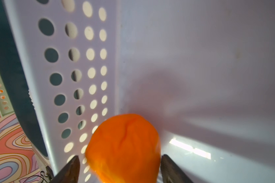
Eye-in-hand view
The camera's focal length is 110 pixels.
(1) How distant is the fruit @ (x=122, y=153) from the gripper fingertips?
Solution: Distance is 23 mm.
